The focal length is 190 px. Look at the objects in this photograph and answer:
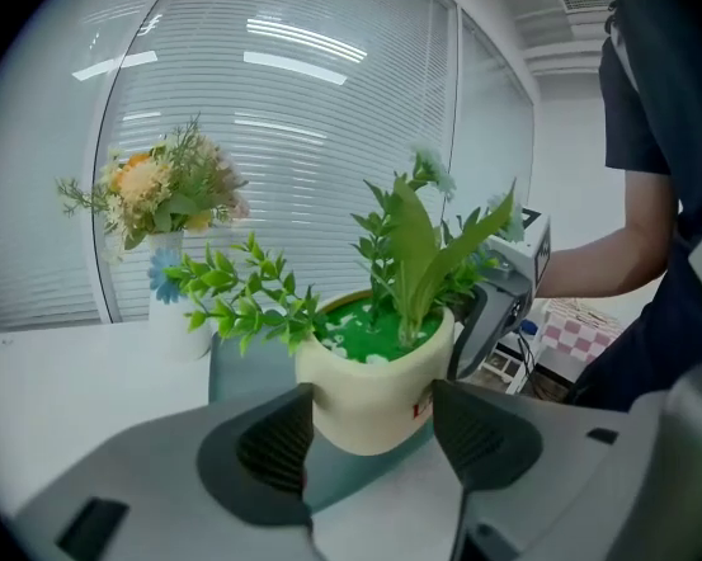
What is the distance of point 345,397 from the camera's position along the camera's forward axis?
76 mm

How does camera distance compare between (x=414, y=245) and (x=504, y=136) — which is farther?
(x=504, y=136)

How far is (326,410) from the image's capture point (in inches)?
3.29

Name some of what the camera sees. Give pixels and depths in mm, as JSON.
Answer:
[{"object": "pot", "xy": [373, 394], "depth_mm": 72}]

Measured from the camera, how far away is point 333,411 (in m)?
0.082

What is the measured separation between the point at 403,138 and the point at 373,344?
0.668m

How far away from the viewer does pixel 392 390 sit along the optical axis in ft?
0.237

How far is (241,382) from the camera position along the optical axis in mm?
227

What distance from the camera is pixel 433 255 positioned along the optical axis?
0.087 m

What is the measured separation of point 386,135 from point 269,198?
15.32 inches

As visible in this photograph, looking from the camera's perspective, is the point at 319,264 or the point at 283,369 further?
the point at 319,264

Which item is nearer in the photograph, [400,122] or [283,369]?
[283,369]

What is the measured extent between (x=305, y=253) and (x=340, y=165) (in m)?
0.255

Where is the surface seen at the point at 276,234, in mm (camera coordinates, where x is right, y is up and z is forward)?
(-187, 116, 462)

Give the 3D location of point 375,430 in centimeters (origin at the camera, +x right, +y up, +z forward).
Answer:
(1.0, -7.5, 7.8)

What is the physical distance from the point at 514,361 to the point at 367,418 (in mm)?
1928

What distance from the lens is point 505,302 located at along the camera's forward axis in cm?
12.0

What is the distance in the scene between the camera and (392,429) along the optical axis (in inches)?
3.10
